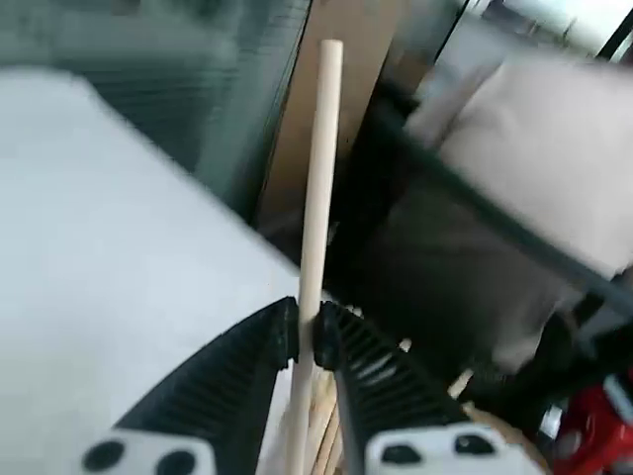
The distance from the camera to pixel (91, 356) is 36.1 centimetres.
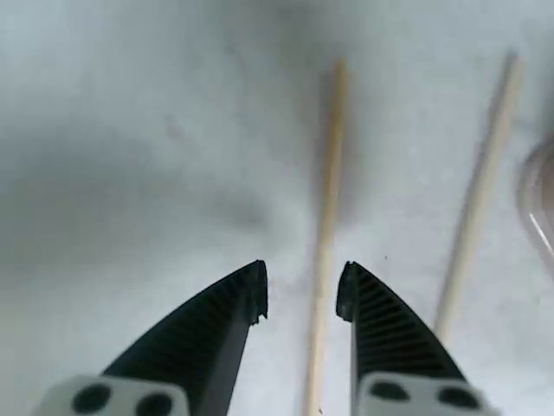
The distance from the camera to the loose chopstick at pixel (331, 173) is 16.3 centimetres.
